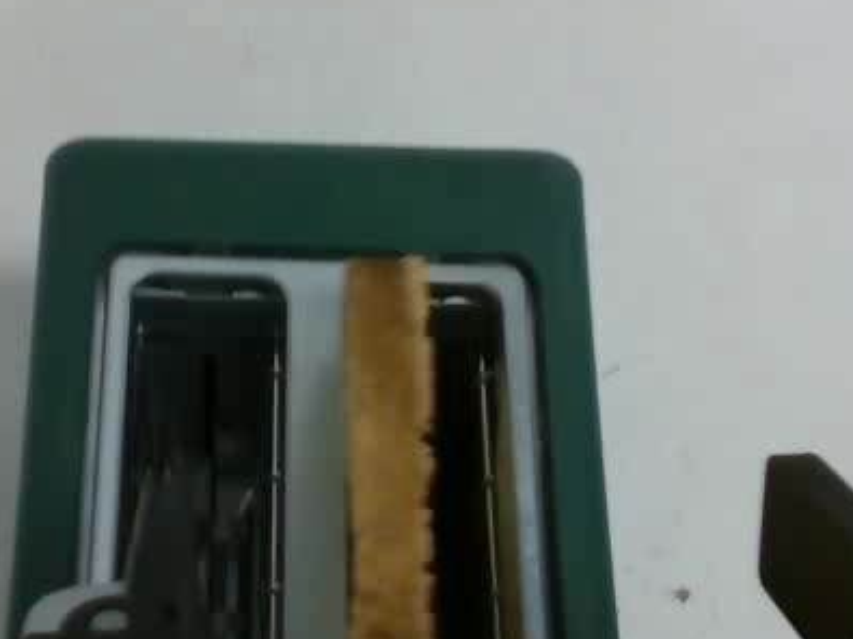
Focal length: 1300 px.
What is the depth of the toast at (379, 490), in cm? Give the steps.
True size ≈ 1.5 cm
Endpoints: (348, 491), (430, 489)
Apparent size = √((430 - 348)² + (491 - 489)²) = 82 px
Distance = focal length · true size / apparent size = 1300 · 1.5 / 82 = 23.8 cm
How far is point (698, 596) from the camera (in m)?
0.443
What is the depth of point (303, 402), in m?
0.289
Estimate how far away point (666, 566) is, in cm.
44.7
